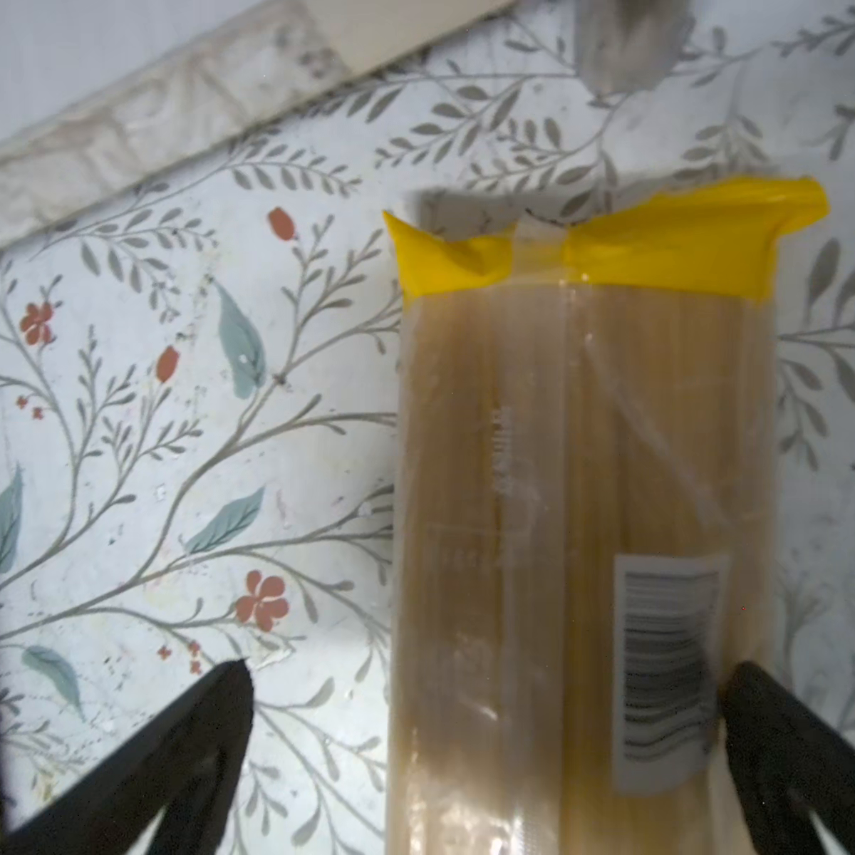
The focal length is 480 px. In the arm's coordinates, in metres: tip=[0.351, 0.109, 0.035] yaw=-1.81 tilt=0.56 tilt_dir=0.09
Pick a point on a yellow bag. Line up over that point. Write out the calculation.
Yellow bag: at (633, 565)
Spot straight below the gripper: (502, 641)
Gap right in the image ≈ 0.029 m
Gap up in the image ≈ 0.025 m
Image right, in the arm's axes = (cos(yaw), sin(yaw)) = (cos(-1.81), sin(-1.81)) = (-0.237, -0.972)
Image up, in the arm's axes = (-sin(yaw), cos(yaw)) = (0.972, -0.237)
Move = gap right × image right + gap up × image up = 0.029 × (-0.237, -0.972) + 0.025 × (0.972, -0.237) = (0.017, -0.034) m
Target = tip + move = (0.351, 0.109) + (0.017, -0.034) = (0.368, 0.075) m
Distance to move = √(0.017² + (-0.034)²) = 0.038 m
Already lined up (within 0.02 m)? 0.038 ≥ 0.02, so no
